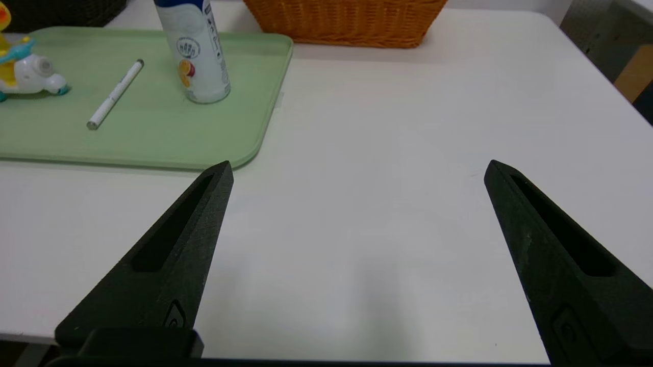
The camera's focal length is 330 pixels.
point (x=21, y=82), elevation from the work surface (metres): 0.025
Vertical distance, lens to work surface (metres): 0.214
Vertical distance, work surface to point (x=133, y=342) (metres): 0.156
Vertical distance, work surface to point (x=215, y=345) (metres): 0.000
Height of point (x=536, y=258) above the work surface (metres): 0.138
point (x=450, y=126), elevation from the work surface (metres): 0.000
